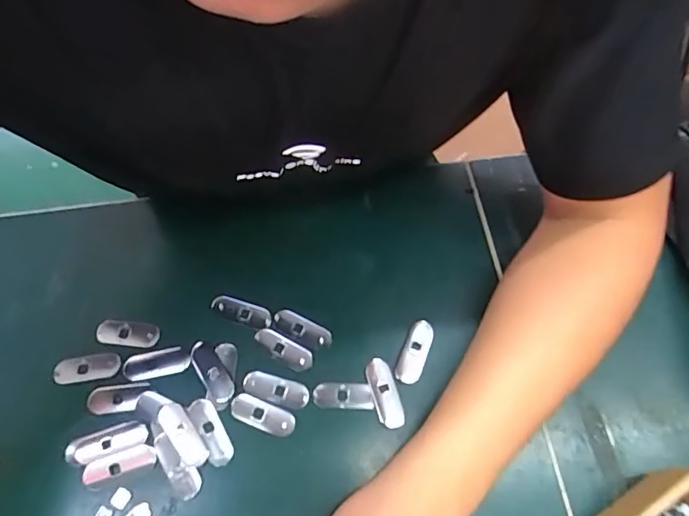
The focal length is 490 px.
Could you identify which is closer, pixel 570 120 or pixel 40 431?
pixel 570 120

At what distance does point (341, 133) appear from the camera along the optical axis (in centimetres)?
31.4

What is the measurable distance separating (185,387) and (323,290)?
0.432 feet

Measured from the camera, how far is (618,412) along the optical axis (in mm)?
368

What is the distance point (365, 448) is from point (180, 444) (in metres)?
0.136

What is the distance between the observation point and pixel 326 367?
0.385m

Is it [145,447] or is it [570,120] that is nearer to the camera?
[570,120]

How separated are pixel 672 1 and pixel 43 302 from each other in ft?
1.608

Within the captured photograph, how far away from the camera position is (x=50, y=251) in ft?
1.391

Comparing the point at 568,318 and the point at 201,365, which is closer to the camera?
the point at 568,318

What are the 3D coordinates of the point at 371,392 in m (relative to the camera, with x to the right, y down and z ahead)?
(0.021, 0.103, 0.374)

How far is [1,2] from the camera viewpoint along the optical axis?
0.605 ft

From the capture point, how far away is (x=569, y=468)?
35.2 centimetres

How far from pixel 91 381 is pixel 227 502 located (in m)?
0.144

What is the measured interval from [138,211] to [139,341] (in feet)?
0.399

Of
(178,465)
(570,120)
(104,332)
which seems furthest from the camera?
(104,332)

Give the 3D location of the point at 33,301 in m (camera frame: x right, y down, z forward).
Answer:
(-0.262, 0.037, 0.413)

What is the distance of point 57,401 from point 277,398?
0.177 meters

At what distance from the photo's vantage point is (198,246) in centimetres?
44.2

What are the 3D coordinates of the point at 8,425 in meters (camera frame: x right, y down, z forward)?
(-0.261, 0.130, 0.381)

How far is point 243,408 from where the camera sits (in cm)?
37.2

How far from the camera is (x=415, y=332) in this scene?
0.420m

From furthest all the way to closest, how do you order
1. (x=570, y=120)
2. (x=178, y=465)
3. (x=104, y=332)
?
(x=104, y=332), (x=178, y=465), (x=570, y=120)
